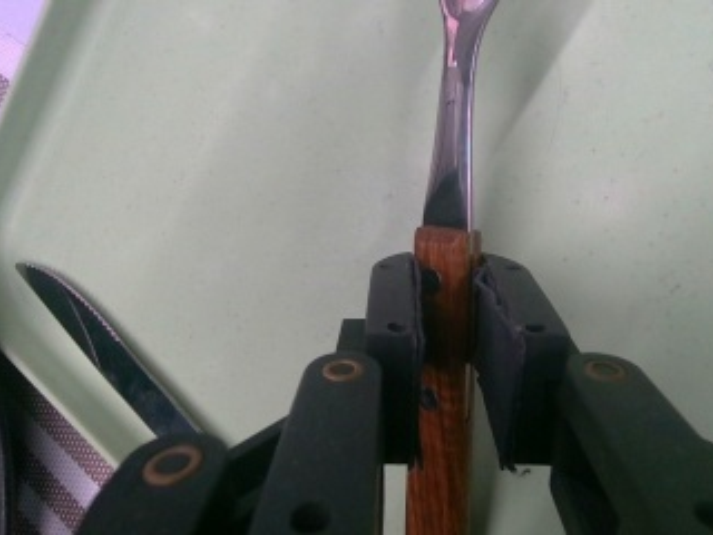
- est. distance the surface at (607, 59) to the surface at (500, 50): 26 mm
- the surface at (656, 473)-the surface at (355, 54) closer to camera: the surface at (656, 473)
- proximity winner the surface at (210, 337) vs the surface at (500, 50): the surface at (500, 50)
